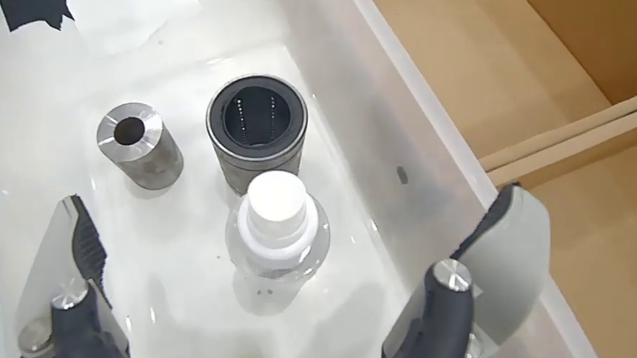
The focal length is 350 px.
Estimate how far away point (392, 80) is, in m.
0.155
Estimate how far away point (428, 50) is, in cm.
26.8
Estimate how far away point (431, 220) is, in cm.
16.3
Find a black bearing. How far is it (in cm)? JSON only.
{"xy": [257, 131], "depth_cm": 20.1}
